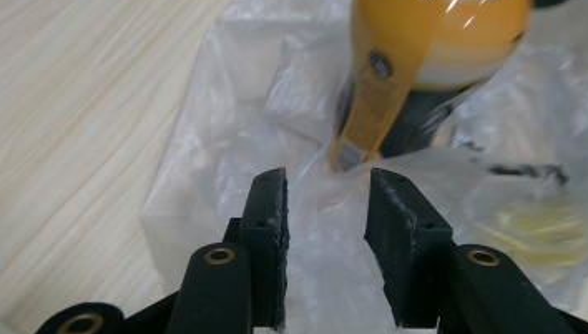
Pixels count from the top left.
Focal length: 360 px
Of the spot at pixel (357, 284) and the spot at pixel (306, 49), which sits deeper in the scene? The spot at pixel (306, 49) is the more distant one.
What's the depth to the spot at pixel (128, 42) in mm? It's 271mm away.
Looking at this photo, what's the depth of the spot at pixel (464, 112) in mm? It's 230mm away.
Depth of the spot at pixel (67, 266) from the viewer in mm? The camera is 210mm from the spot at pixel (67, 266).
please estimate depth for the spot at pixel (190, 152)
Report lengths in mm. 237mm.
